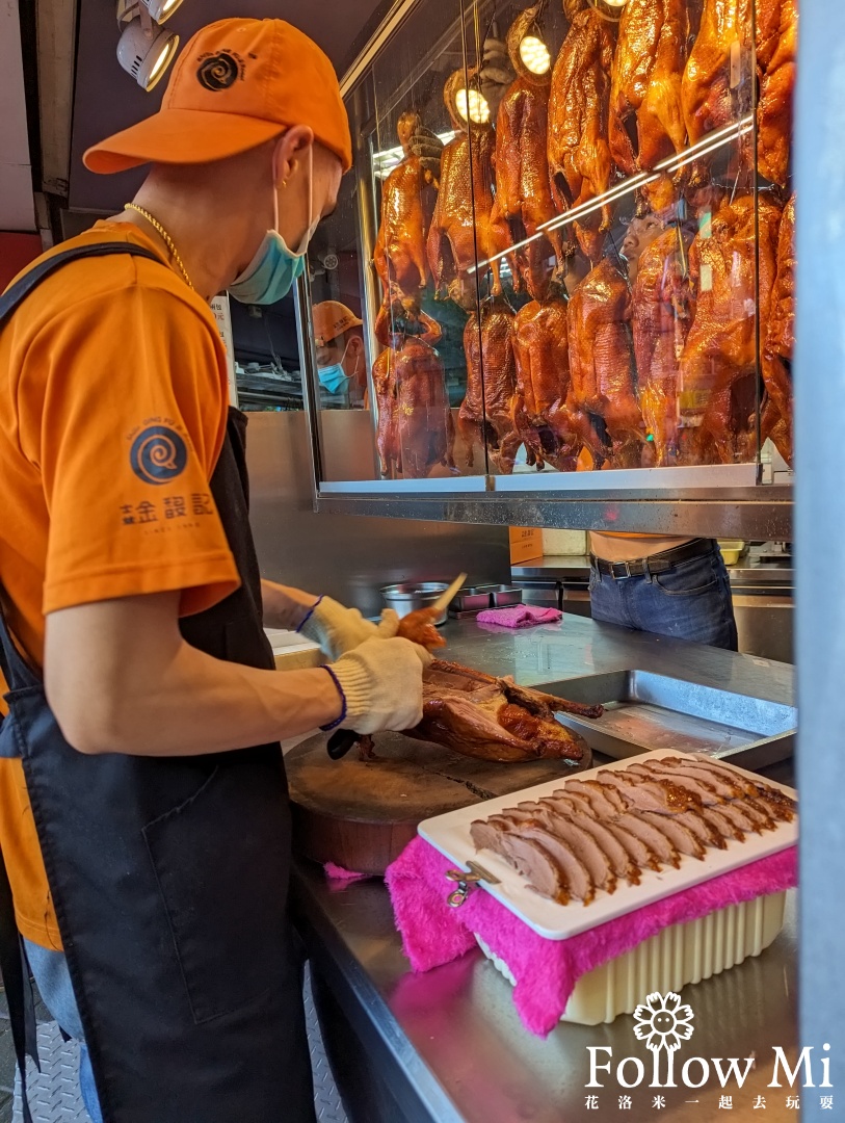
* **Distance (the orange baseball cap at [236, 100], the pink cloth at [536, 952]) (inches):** 31.4
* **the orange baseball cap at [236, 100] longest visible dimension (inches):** 10.0
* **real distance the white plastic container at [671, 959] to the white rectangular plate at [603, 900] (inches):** 4.1
